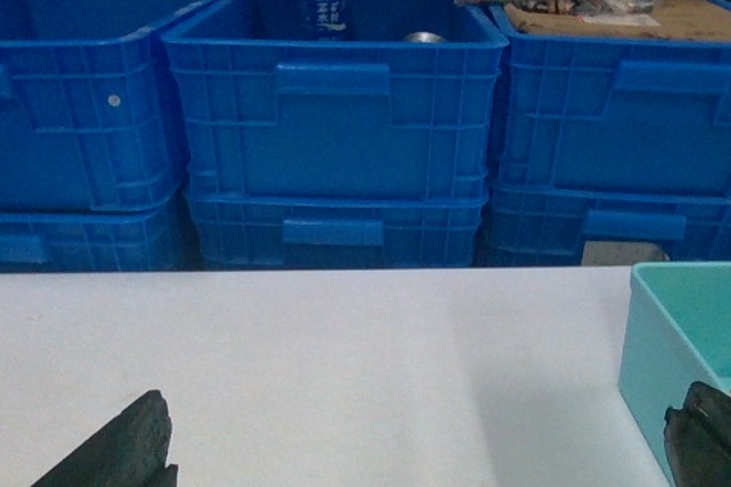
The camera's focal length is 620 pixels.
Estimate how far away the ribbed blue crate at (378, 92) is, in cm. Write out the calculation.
True span ~ 28.9 cm
Edge pixels: (180, 92), (492, 92)
Apparent span = 492 - 180 = 312 px
Distance = focal length * true span / apparent span = 620 * 28.9 / 312 = 57.4 cm
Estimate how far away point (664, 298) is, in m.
0.44
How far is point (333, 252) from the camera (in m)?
0.65
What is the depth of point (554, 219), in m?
0.67
